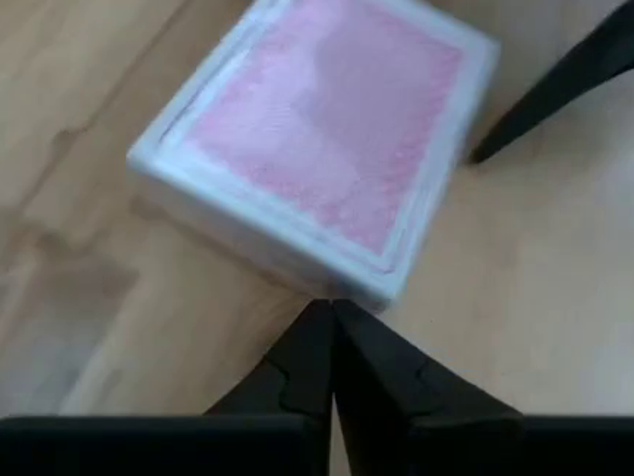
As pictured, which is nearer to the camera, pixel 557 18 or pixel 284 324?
pixel 284 324

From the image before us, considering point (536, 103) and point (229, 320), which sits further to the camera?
point (536, 103)

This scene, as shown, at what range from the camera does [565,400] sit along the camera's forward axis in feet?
0.405

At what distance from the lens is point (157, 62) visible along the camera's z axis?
0.436ft

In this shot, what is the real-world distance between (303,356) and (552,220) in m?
0.105

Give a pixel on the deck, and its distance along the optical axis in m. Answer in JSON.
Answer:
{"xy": [312, 125], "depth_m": 0.113}

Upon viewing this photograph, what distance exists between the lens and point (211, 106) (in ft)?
0.354

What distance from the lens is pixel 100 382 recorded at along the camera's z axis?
97 millimetres

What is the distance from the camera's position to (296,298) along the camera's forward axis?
4.56 inches

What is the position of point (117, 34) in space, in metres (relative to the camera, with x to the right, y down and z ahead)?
(-0.057, -0.059, 0.133)

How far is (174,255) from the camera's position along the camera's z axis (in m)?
0.112

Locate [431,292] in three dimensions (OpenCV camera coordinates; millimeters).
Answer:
(30, 14, 126)

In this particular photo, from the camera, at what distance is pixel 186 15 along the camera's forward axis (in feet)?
0.467

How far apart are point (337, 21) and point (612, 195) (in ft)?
0.343

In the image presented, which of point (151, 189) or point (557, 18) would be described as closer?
point (151, 189)

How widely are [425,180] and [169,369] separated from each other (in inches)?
2.89

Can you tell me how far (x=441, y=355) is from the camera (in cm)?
12.0

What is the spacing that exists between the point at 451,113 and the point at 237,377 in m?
0.085
